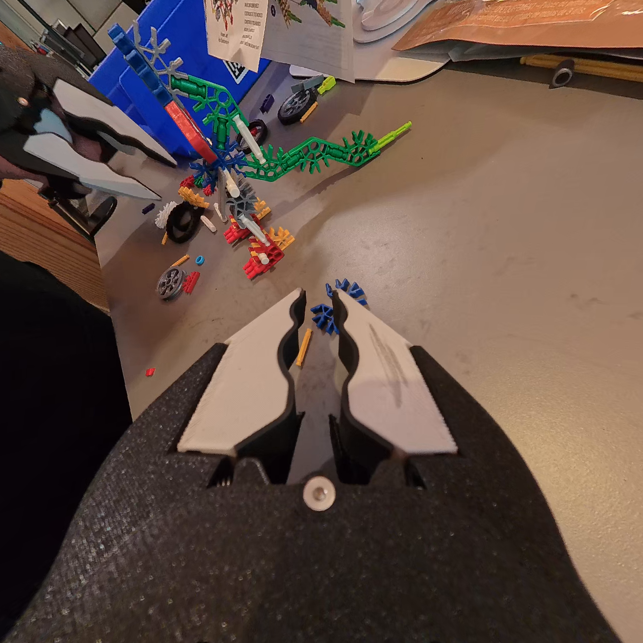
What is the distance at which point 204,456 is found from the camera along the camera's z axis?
6.2cm

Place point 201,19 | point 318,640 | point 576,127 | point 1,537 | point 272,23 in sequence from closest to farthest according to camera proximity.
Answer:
point 318,640
point 576,127
point 1,537
point 272,23
point 201,19

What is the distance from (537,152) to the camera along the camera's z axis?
159 millimetres

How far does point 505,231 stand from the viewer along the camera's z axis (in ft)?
0.49

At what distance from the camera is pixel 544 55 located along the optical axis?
6.76 inches

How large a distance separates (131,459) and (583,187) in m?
0.22

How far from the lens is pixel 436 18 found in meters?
0.23

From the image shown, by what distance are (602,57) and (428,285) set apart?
0.16 meters

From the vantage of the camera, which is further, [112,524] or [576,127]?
[576,127]

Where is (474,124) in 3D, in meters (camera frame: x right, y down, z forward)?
(0.106, -0.137, 0.187)

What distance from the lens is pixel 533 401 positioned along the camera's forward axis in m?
0.12

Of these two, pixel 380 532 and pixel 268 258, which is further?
pixel 268 258

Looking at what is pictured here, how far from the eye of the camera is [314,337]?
18.1 centimetres

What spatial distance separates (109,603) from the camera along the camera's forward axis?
3.9cm

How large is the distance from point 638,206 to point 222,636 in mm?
209

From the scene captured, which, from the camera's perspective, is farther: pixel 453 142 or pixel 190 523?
pixel 453 142

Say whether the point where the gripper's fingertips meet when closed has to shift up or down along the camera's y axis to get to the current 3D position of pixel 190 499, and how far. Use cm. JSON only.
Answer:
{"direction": "down", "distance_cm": 4.8}

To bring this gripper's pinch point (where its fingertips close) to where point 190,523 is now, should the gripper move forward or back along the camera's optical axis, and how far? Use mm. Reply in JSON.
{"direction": "back", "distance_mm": 105}

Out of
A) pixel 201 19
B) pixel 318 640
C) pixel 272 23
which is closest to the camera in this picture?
pixel 318 640

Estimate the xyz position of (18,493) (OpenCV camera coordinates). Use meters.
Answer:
(-0.216, 0.123, 0.192)

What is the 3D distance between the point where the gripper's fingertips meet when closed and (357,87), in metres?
0.25

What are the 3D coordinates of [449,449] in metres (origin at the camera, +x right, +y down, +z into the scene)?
(0.030, 0.030, 0.064)

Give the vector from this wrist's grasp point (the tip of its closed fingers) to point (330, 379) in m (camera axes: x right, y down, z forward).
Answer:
(0.005, 0.050, 0.013)

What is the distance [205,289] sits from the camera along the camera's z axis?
256 mm

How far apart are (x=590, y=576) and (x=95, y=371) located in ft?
1.19

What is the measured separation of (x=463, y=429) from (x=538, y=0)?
0.27 metres
